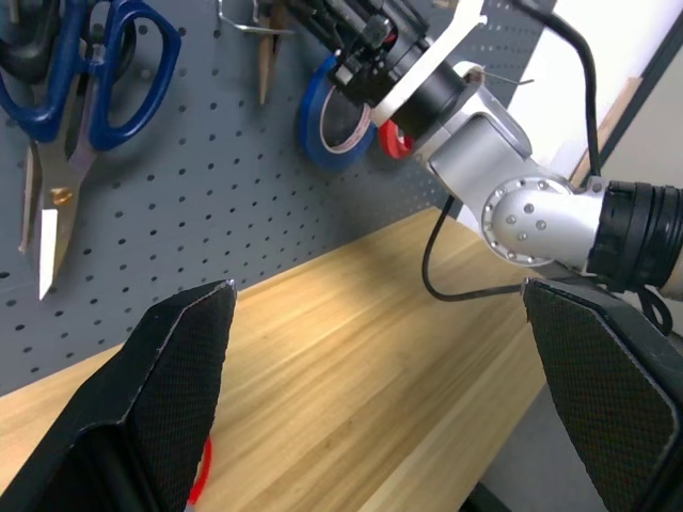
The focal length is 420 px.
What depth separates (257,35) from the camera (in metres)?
0.29

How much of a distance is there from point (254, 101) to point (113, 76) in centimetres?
12.2

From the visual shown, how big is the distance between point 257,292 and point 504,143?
30.1 cm

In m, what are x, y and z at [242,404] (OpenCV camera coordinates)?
(-0.083, 0.127, 0.360)

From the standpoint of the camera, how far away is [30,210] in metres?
0.23

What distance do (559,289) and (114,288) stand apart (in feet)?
1.08

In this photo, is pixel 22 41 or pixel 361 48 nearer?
pixel 22 41

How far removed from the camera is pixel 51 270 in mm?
243

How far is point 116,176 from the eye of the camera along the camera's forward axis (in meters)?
0.27

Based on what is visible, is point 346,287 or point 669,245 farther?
point 346,287

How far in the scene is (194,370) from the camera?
0.08 meters

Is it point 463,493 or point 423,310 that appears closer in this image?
point 463,493

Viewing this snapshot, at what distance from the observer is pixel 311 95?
0.34 meters

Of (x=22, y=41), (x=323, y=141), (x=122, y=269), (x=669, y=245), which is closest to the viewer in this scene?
(x=22, y=41)

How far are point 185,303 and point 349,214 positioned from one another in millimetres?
453

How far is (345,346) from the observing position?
432mm

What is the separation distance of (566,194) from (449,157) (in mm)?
71

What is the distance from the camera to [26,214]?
0.749 ft

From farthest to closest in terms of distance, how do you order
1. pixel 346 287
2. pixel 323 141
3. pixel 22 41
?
1. pixel 346 287
2. pixel 323 141
3. pixel 22 41

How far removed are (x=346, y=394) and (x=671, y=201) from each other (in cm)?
28.8

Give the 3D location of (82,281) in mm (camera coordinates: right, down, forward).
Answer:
(-187, 17, 305)

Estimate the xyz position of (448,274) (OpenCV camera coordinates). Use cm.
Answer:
(14.9, 2.3, 57.2)

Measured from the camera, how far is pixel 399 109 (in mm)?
268
